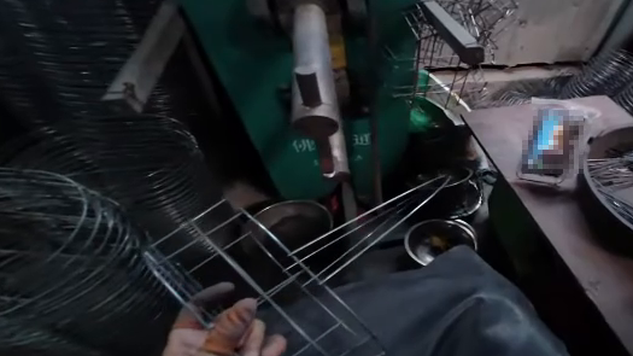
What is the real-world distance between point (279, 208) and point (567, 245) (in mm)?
799

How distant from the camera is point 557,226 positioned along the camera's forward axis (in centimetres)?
57.8

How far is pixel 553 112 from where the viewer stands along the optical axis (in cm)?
56.1

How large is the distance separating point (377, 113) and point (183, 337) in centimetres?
55.1

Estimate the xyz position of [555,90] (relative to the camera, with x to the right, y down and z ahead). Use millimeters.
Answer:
(999, -486, 1398)

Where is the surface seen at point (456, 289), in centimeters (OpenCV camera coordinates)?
(18.5, 20.1, 52.2)

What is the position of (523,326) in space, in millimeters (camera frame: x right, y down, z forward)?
(244, 242, 450)

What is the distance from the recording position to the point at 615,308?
48.3cm

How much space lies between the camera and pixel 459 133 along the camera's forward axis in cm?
96.8

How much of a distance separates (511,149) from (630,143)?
10.38 inches

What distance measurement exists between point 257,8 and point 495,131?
0.53 m

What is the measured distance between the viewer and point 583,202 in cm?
60.3

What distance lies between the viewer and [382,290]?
1.916ft

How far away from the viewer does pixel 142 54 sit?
576 mm

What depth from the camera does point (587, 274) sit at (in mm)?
521

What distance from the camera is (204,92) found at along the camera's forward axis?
995 millimetres
